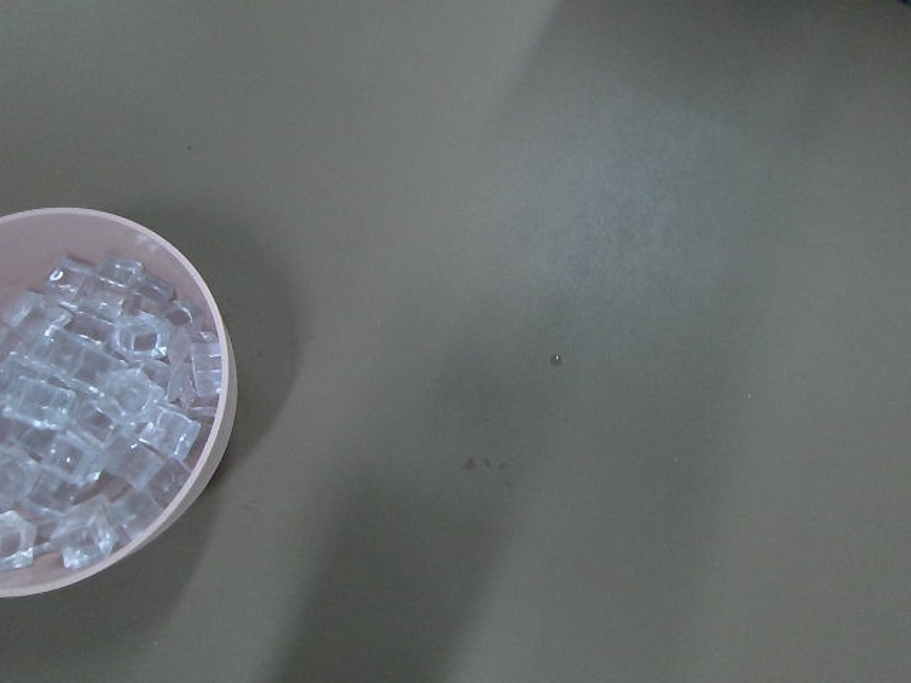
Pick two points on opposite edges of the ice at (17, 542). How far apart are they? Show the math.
Actual span ≈ 2.8 cm
Opposite edges: (17, 512), (17, 567)
Span in pixels = 567 − 512 = 55 px
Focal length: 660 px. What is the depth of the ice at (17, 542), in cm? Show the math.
Depth = focal length × actual span / span in pixels = 660 × 2.8 / 55 = 33.6 cm
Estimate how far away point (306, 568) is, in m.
0.40
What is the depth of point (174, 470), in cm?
36.0
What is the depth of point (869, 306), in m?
0.44
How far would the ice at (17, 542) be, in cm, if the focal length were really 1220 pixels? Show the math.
Depth = focal length × actual span / span in pixels = 1220 × 2.8 / 55 = 62.1 cm
